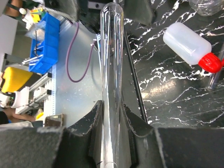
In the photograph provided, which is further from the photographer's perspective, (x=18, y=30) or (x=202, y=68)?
(x=18, y=30)

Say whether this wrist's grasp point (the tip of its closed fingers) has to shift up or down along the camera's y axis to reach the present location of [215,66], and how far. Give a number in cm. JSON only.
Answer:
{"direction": "up", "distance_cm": 5.7}

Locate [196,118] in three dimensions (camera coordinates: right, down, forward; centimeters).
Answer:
(18.7, 7.4, 30.6)

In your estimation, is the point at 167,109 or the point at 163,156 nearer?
the point at 163,156

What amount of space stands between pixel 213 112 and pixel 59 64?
0.735 m

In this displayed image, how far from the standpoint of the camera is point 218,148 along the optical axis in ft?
0.101

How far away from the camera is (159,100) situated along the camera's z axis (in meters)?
0.368

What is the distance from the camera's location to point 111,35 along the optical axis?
100mm

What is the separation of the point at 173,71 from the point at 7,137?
380mm

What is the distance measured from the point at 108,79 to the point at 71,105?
544mm

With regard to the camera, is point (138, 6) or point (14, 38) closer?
point (138, 6)

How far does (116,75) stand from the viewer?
111mm

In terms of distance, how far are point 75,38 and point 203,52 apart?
61.2cm

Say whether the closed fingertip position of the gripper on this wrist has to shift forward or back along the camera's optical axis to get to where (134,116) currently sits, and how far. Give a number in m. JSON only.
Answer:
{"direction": "back", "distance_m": 0.053}

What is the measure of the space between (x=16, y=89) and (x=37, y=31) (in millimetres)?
1103

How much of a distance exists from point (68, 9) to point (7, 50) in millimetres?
2441

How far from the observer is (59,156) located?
3.6 cm

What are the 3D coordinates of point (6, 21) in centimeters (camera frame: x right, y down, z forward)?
(-167.2, -99.2, 211.5)

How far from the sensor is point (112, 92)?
0.373 feet

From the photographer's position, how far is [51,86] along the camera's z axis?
77.7 cm

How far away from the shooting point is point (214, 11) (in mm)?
321

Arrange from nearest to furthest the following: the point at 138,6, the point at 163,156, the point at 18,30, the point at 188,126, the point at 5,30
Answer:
the point at 163,156 < the point at 138,6 < the point at 188,126 < the point at 5,30 < the point at 18,30

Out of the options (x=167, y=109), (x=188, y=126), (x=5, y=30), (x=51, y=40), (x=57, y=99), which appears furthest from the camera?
(x=5, y=30)

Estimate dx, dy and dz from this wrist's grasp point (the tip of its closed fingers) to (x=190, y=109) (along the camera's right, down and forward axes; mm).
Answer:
(182, 37, 167)

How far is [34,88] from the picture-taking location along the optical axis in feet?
2.935

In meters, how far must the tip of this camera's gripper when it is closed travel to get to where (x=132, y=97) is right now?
0.279

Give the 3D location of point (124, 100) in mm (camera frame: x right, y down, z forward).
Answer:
(35, 47, 439)
